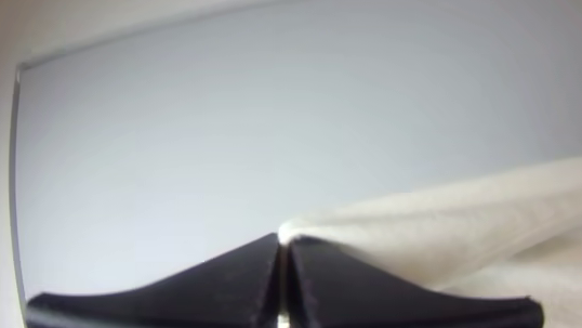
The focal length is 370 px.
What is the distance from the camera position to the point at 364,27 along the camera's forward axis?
0.88m

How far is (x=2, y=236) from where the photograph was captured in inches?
30.97

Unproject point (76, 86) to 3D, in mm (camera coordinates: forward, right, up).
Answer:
(882, -586, 207)

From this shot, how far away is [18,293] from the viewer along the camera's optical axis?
0.75m

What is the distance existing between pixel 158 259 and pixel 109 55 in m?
0.56

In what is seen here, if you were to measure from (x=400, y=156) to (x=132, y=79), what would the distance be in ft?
2.24

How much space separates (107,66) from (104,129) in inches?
7.13

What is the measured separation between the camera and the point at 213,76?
86.7 centimetres

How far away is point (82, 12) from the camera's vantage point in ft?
2.94

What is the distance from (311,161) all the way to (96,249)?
0.54 meters

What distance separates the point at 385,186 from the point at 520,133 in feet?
1.27

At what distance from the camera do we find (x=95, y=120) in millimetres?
855

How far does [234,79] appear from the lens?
33.97 inches

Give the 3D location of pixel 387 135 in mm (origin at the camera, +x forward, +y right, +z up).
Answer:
(814, 216, 62)

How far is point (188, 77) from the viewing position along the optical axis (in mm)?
870

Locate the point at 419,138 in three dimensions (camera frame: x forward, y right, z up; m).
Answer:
(0.810, 0.290, 0.057)

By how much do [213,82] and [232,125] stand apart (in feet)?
0.39

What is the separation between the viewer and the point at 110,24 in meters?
0.88
